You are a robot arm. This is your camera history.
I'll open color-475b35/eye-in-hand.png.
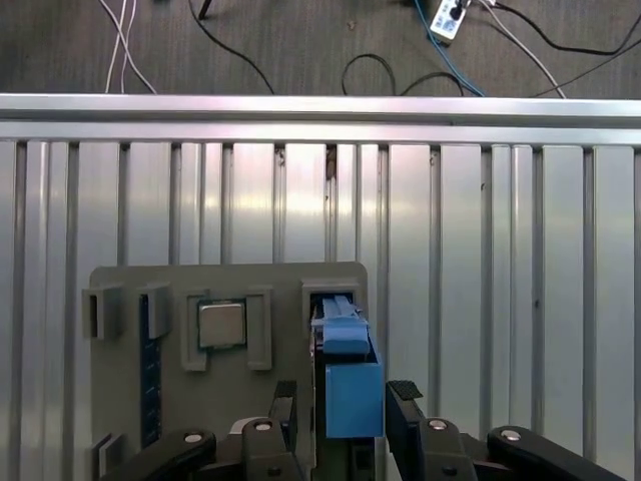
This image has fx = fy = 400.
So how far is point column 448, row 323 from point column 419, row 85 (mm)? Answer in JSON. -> {"estimate_mm": 1032}
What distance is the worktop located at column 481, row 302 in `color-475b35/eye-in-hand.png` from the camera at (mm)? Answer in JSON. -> {"estimate_mm": 306}
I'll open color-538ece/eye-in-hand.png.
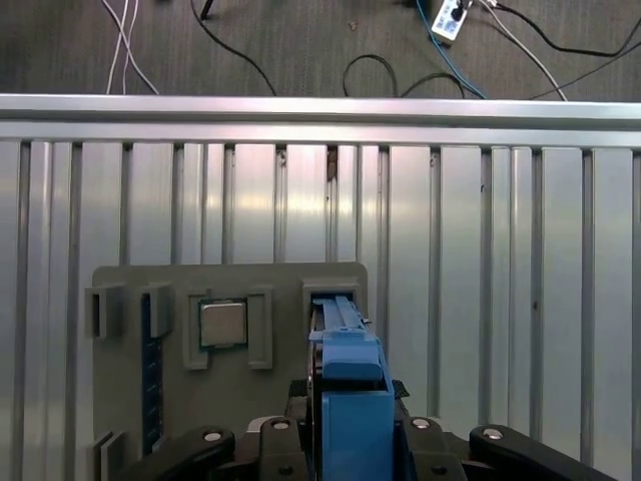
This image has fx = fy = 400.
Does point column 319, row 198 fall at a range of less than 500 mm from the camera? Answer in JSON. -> {"estimate": true}
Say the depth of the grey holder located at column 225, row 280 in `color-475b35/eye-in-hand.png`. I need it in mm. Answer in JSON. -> {"estimate_mm": 294}
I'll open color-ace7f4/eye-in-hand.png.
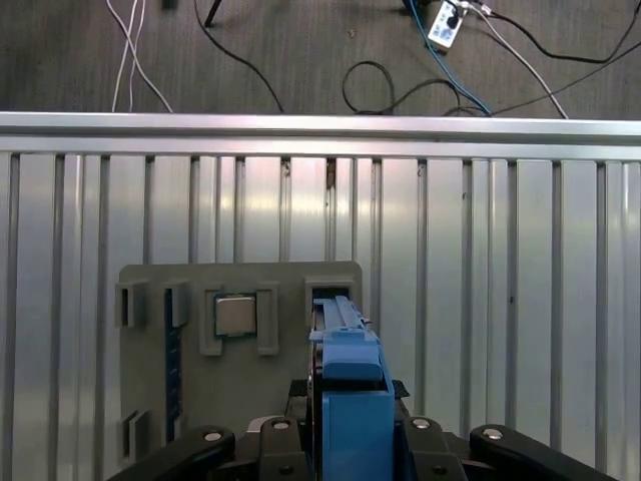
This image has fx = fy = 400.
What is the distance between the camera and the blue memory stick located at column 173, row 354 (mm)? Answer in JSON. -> {"estimate_mm": 322}
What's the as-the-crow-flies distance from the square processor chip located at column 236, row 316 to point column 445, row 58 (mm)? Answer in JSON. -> {"estimate_mm": 1177}
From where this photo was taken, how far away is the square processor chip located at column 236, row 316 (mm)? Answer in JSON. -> {"estimate_mm": 328}
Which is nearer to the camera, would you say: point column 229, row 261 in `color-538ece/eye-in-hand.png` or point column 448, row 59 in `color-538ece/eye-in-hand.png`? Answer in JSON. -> {"estimate": "point column 229, row 261 in `color-538ece/eye-in-hand.png`"}
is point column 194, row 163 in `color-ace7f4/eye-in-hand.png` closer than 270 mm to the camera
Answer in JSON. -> {"estimate": false}
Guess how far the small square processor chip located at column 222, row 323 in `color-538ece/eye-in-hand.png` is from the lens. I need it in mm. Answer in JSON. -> {"estimate_mm": 287}
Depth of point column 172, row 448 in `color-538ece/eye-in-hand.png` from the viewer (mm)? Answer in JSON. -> {"estimate_mm": 100}
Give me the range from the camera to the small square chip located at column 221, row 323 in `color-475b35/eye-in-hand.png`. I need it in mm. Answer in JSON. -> {"estimate_mm": 285}
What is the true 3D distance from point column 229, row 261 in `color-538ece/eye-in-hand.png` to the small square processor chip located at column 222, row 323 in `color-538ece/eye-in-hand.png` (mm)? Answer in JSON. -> {"estimate_mm": 49}
